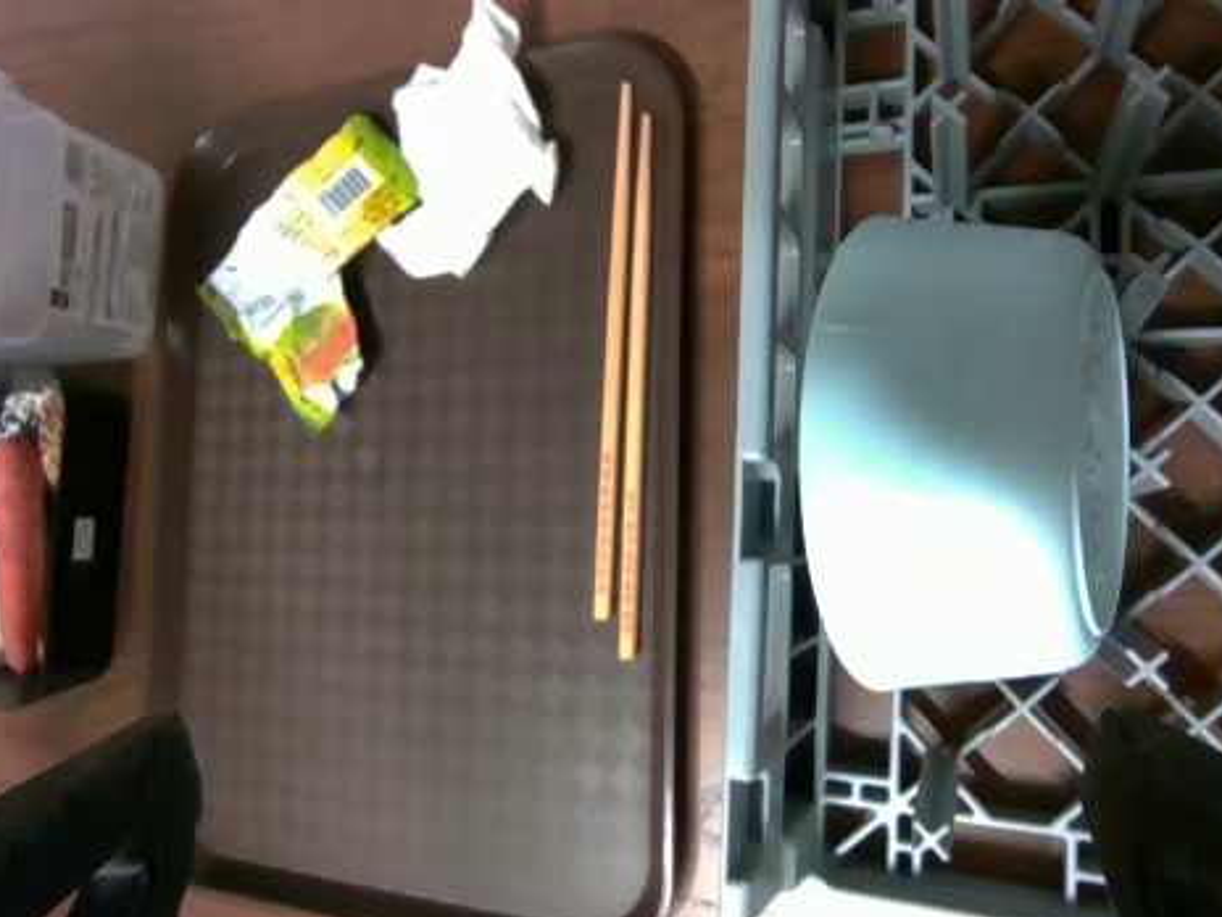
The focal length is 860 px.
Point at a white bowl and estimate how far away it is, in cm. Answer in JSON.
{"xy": [965, 354], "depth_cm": 16.4}
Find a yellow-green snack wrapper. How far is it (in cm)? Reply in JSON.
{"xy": [346, 196], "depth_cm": 41.8}
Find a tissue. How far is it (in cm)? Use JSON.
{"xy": [467, 122], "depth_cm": 39.2}
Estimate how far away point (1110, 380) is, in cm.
19.0
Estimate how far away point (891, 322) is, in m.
0.171
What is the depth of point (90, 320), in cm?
44.7
